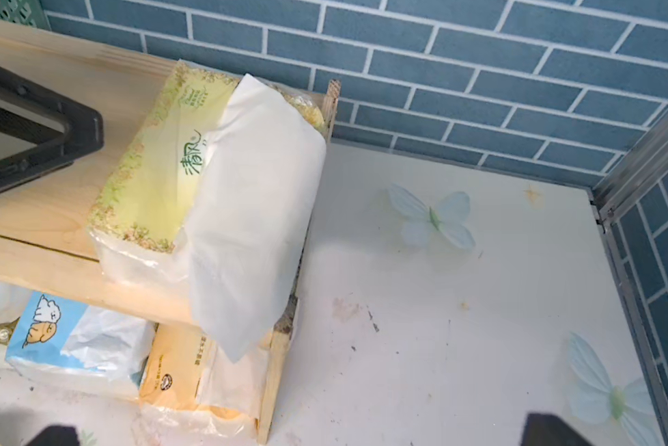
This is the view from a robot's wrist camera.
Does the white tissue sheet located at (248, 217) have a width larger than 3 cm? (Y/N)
Y
